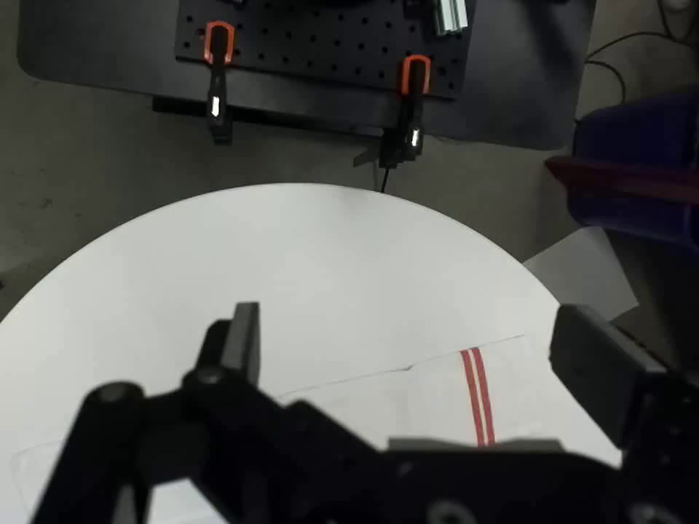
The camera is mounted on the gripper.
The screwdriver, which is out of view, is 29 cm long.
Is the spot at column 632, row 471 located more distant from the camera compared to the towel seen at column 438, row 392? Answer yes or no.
no
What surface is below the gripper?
A round white tabletop is below the gripper.
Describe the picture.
A black gripper hovers over a round white table with a white cloth with red stripes on it, next to a dark table with black and orange clamps.
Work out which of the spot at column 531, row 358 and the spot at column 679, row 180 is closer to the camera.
the spot at column 531, row 358
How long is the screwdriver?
29 cm
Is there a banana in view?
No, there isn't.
